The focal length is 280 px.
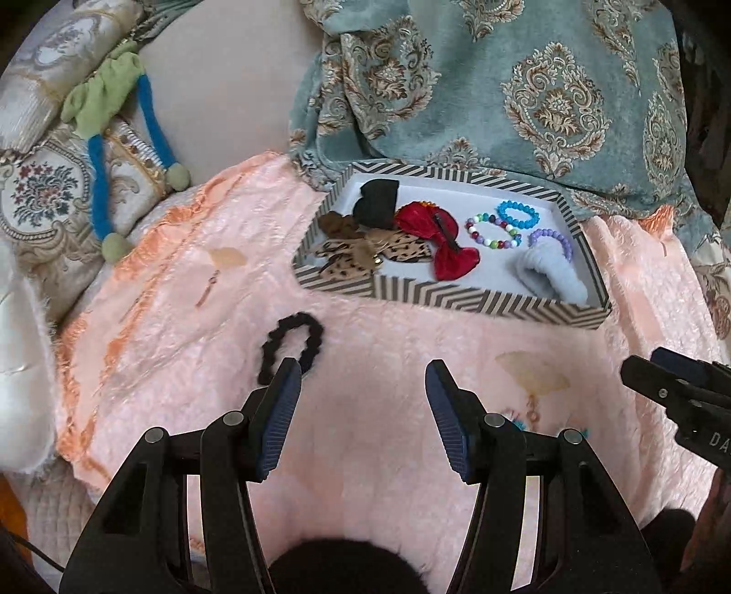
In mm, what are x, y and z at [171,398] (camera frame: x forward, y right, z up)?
(191, -163, -85)

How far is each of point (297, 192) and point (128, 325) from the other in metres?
0.32

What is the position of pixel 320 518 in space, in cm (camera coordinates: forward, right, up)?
(15.0, -2.9, -15.1)

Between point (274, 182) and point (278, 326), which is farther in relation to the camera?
point (274, 182)

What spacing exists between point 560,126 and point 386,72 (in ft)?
1.03

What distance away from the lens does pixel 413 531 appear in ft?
0.45

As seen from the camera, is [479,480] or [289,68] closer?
[479,480]

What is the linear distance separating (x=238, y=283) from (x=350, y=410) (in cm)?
19.8

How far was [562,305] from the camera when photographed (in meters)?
0.21

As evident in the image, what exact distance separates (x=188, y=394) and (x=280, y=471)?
0.10 metres

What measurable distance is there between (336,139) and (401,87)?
14.7 centimetres

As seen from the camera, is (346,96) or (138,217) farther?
(138,217)

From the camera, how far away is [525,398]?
0.628 ft

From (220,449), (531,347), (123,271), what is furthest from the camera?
(123,271)

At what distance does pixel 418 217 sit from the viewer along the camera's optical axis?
301 mm

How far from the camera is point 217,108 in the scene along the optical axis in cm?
46.1

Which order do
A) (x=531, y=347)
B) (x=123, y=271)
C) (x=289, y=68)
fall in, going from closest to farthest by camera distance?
1. (x=531, y=347)
2. (x=123, y=271)
3. (x=289, y=68)

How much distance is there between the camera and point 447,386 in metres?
0.09

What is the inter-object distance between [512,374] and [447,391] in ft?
0.51

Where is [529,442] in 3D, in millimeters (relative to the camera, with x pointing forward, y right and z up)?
(65, 50, -42)

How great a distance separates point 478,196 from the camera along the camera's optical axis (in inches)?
14.69

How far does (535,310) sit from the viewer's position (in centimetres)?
22.6

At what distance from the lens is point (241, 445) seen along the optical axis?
66 mm
